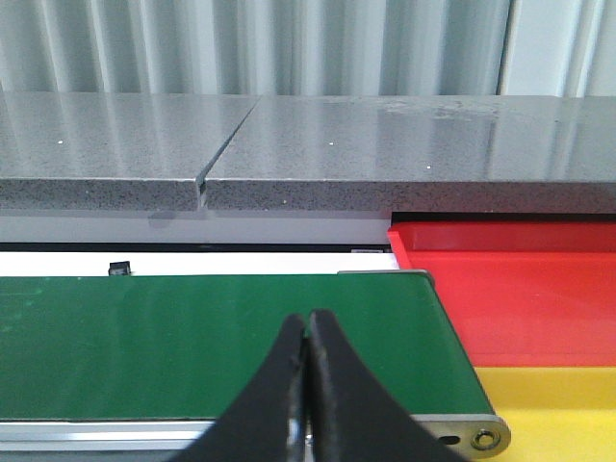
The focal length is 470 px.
How far to go forward till I'm level with the red plastic tray at (526, 289)?
(A) 0.226m
(B) 0.339m
(C) 0.509m
(D) 0.150m
-> B
Along the approach axis only, how far from the fingertips to the yellow plastic tray at (559, 409)?
(A) 0.173m
(B) 0.096m
-> A
to point at the yellow plastic tray at (559, 409) how must the gripper move in left right and up down
(A) right: 0.176m, down: 0.173m
(B) right: 0.176m, up: 0.173m
(C) left: 0.176m, down: 0.173m
(D) left: 0.176m, up: 0.173m
-> A
